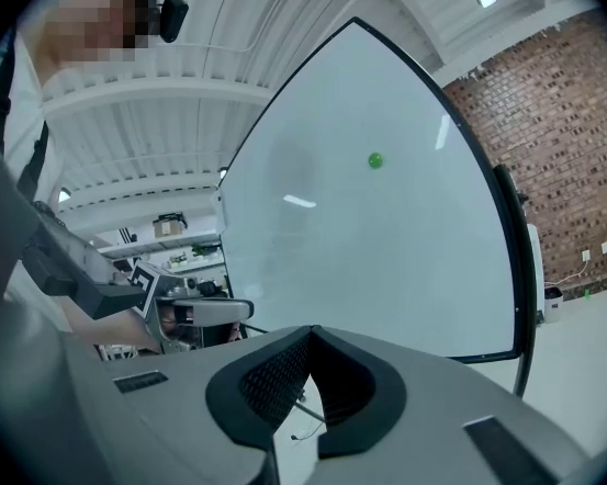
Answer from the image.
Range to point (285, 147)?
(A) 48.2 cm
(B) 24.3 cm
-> (A) 48.2 cm
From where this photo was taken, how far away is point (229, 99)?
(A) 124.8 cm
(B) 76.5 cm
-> (A) 124.8 cm
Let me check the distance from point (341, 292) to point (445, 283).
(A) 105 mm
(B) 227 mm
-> (B) 227 mm
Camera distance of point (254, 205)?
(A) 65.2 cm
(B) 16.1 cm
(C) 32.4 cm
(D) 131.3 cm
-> (A) 65.2 cm
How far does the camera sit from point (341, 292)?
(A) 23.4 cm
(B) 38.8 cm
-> (B) 38.8 cm
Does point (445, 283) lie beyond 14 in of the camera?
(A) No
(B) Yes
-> (A) No
